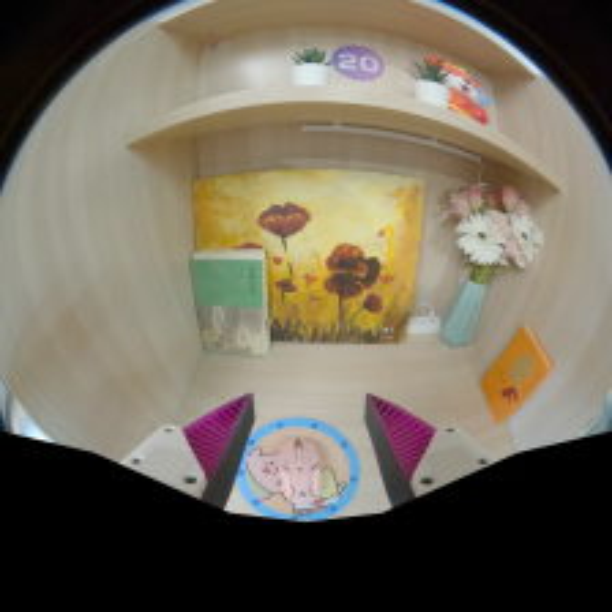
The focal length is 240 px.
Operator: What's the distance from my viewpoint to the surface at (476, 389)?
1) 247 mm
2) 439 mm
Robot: 2
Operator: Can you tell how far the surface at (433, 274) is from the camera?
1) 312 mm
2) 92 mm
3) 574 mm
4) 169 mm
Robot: 3
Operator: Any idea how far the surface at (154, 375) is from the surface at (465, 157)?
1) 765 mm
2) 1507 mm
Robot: 1
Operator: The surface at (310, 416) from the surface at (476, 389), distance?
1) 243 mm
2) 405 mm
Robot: 2
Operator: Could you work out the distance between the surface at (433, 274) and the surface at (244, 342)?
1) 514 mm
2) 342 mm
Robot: 1
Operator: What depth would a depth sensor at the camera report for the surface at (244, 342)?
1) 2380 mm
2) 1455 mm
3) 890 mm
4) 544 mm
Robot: 4
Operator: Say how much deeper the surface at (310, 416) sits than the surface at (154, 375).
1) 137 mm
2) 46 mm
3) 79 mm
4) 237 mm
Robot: 3
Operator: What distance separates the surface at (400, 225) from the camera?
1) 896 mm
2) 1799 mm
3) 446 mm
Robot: 3
